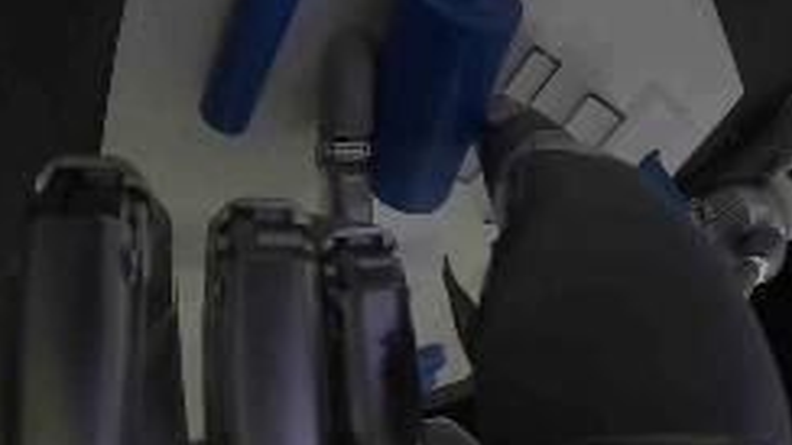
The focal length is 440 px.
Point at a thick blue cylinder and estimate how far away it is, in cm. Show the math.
Position in the image: (433, 66)
Endpoints: (379, 64), (487, 100)
Size in the image = √((487 − 379)² + (100 − 64)²) = 114 px
True size ≈ 2.9 cm
Distance from the camera = focal length × true size / size in the image = 440 × 2.9 / 114 = 11.2 cm
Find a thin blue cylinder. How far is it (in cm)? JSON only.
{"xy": [261, 8], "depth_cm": 8.9}
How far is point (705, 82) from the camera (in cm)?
25.8
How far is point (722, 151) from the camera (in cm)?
38.7
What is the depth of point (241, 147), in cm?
12.9
